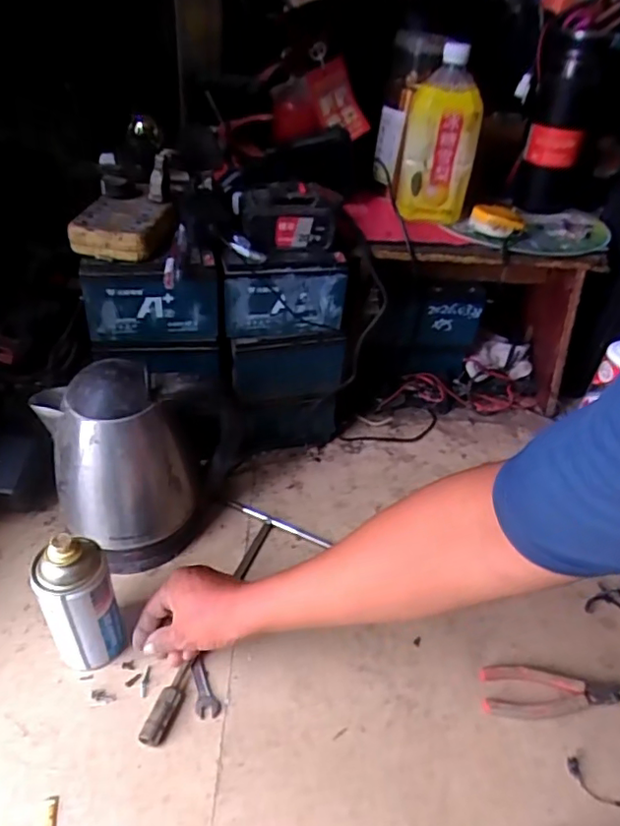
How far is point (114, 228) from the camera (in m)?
0.648
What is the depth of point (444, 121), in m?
0.769
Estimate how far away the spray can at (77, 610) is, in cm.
55.6
